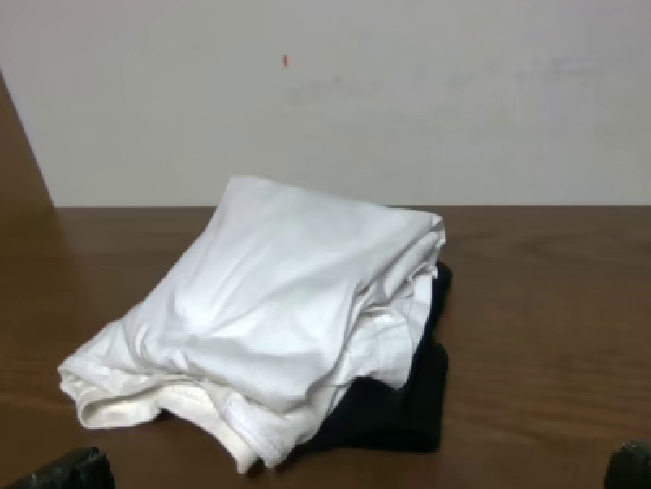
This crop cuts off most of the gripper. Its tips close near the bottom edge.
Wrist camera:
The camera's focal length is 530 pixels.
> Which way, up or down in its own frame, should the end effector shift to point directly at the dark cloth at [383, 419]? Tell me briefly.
Move the gripper down.
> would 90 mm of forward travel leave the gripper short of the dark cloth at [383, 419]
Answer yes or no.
yes
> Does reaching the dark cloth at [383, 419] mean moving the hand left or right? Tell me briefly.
For the dark cloth at [383, 419], it's right.
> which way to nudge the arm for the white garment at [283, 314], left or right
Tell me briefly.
My answer: left.
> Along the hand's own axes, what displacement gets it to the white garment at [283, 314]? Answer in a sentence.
Move the gripper 45 mm left, 76 mm down and 194 mm forward.
